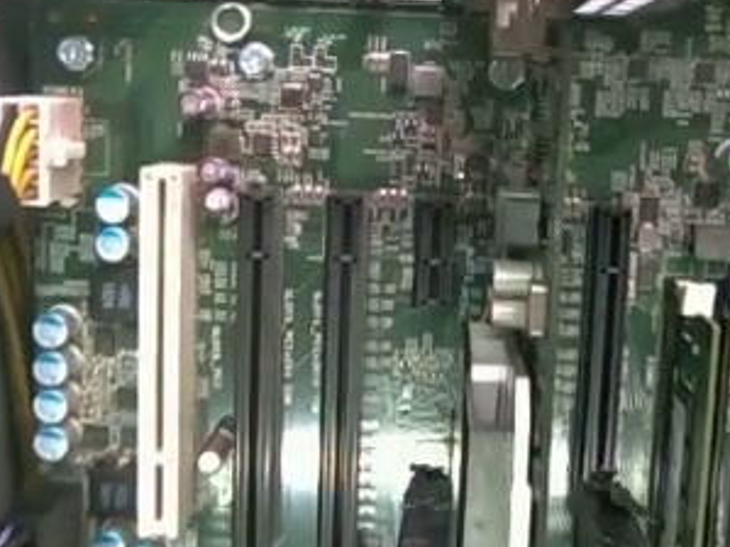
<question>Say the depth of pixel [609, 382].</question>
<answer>22.7 cm</answer>
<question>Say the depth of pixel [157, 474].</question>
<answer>23.1 cm</answer>
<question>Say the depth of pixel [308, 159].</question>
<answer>22.8 cm</answer>
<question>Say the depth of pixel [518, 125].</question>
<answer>22.2 cm</answer>
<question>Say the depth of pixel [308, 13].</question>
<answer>22.2 cm</answer>
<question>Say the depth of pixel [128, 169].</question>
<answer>23.1 cm</answer>
